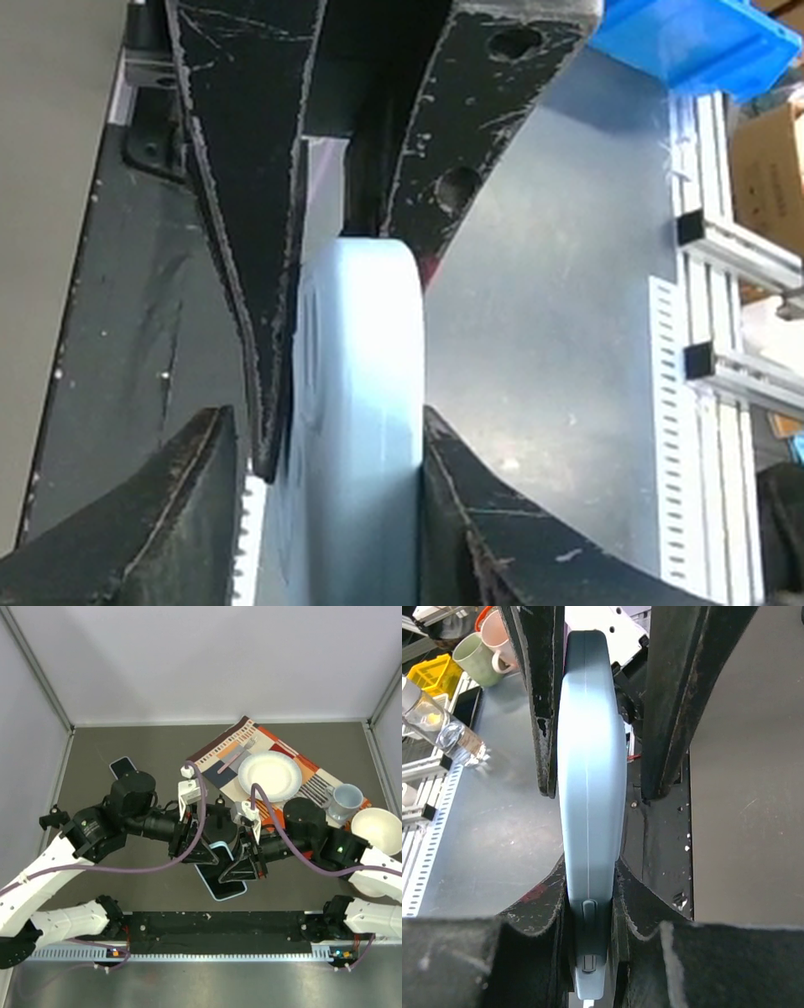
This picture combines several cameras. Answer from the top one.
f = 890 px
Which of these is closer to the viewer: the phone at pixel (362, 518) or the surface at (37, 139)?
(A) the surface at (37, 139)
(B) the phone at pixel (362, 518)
B
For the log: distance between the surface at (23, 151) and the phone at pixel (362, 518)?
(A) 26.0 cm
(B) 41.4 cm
B
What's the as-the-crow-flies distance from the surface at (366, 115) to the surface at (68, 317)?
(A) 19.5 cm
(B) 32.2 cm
B
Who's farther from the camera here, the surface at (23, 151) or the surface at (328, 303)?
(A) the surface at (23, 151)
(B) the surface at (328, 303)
A
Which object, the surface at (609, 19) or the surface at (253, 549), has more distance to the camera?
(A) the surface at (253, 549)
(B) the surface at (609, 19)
B
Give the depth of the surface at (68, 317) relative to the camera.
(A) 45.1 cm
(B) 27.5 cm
A
